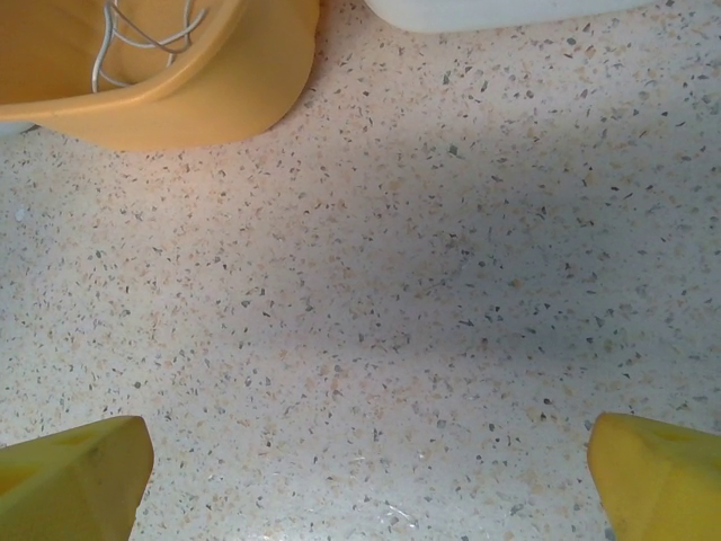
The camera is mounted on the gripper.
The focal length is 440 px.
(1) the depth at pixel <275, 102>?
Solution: Close to 7.2 inches.
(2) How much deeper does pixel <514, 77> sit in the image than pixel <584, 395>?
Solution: Estimated 0.9 inches.
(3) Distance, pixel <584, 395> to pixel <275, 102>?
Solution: About 6.4 inches, straight-line.
